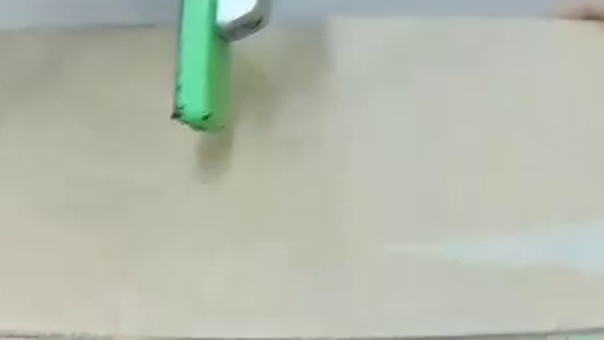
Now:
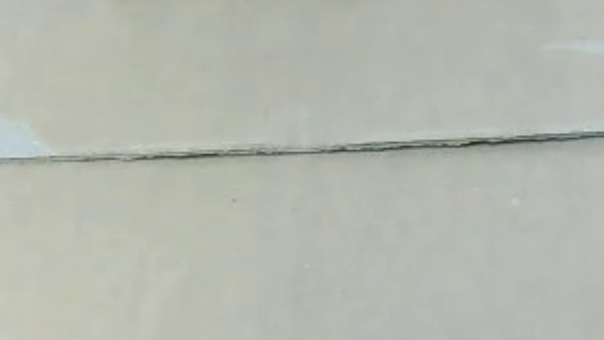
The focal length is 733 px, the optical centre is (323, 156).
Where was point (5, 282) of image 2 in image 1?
out of view
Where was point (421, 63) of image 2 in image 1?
[249, 262]
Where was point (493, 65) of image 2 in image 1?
[322, 267]
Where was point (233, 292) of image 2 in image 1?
out of view
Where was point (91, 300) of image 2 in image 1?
out of view
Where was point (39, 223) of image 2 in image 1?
out of view
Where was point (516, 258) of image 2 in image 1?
out of view
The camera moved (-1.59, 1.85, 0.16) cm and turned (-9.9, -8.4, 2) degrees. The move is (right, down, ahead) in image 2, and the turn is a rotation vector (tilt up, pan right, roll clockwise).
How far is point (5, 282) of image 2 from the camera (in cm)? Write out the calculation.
In image 1: out of view, so can't triangulate
Estimated depth ≈ 17.1 cm
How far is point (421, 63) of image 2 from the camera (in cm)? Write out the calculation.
In image 1: (249, 262)
Lens distortion: small
With the camera's turn undone = (249, 262) rotated by (9.9, 8.4, -2) degrees = (359, 135)
Shift in y = 135 − 63 = 72 px
Pixels from centre = 135 − 156 = -21 px
Depth = (focal length × move down − pixels from centre × move ahead) ÷ shift = (733 × 1.85 − (-21) × 0.16) ÷ 72 = (1356.05 − (-3.36)) ÷ 72 = 1359.41 ÷ 72 = 18.9 cm
